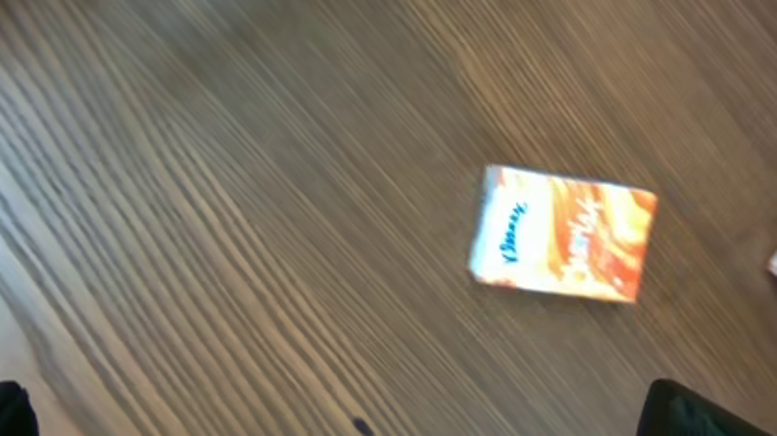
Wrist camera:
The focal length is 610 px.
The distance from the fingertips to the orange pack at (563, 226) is 197 mm.
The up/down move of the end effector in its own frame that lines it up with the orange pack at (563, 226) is 54 mm down.
